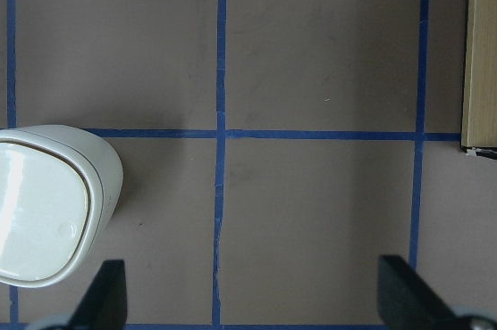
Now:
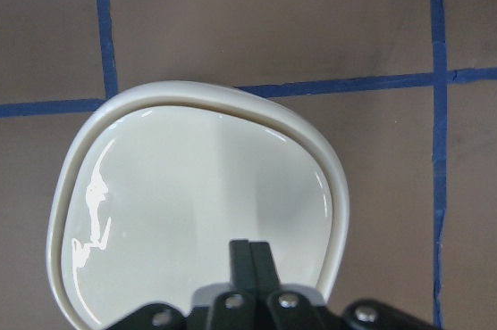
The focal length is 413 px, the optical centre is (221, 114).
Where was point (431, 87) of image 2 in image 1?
[215, 139]
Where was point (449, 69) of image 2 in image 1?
[226, 128]
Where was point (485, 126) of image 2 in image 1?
[249, 166]
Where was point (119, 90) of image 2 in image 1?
[16, 124]
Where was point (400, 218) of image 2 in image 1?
[192, 221]
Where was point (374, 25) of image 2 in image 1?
[180, 97]
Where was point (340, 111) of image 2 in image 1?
[157, 150]
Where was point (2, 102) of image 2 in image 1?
out of view
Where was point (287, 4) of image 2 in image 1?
[127, 80]
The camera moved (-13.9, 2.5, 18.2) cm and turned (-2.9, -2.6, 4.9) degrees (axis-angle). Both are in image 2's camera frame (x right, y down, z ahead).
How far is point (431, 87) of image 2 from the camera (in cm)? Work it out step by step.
Same point in image 1: (215, 139)
Lens distortion: small
Without the rotation = (215, 139) rotated by (2.9, 2.6, -4.9) degrees = (235, 118)
Shift in x = 235 - 431 = -196 px
Pixels from centre = 235 - 221 = 14 px
Depth = (focal length * move right - pixels from centre * move ahead) / shift = (413 * (-13.9) - 14 * 18.2) / (-196) = (-5740.7 - 254.8) / (-196) = -5995.5 / (-196) = 30.6 cm
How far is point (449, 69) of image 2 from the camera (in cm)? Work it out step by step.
Same point in image 1: (226, 128)
Lens distortion: small
Without the rotation = (226, 128) rotated by (2.9, 2.6, -4.9) degrees = (245, 106)
Shift in x = 245 - 449 = -204 px
Pixels from centre = 245 - 221 = 24 px
Depth = (focal length * move right - pixels from centre * move ahead) / shift = (413 * (-13.9) - 24 * 18.2) / (-204) = (-5740.7 - 436.8) / (-204) = -6177.5 / (-204) = 30.3 cm
